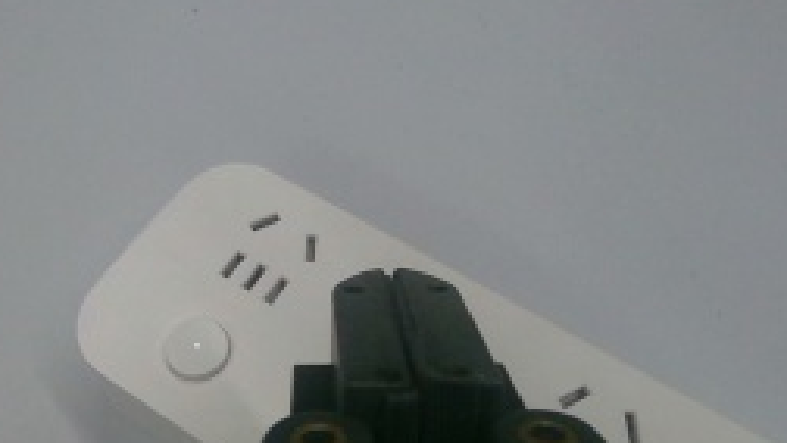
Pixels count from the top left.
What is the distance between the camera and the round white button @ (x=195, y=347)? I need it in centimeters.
15.1 centimeters
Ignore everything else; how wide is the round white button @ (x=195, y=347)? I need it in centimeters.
1.5 centimeters
